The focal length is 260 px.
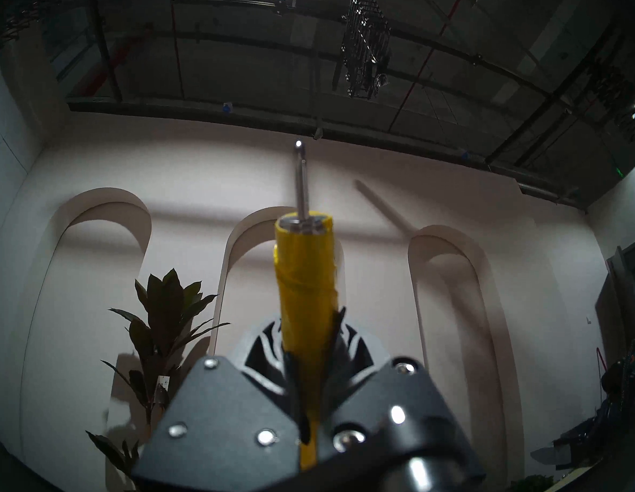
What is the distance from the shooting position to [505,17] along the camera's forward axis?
6.830 feet

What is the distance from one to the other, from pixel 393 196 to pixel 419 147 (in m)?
0.761

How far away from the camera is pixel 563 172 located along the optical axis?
3.756 metres

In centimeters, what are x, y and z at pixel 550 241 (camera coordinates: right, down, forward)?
(276.2, -4.0, 273.4)

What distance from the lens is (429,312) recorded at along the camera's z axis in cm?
197.6

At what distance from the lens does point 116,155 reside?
178.7cm

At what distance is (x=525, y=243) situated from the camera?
7.539 feet

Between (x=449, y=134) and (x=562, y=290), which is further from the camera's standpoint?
(x=449, y=134)

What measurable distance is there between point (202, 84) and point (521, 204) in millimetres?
4157

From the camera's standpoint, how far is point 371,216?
2033mm

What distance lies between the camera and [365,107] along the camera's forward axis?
3.812 metres

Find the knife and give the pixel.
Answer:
(305, 272)

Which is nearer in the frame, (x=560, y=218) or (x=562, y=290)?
(x=562, y=290)

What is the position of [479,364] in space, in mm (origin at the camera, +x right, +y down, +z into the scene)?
(1241, 915, 1856)

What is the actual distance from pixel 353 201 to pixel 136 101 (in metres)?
2.098

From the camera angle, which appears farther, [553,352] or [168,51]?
[168,51]

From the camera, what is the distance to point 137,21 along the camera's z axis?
2132 millimetres

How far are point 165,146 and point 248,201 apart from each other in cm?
85.2
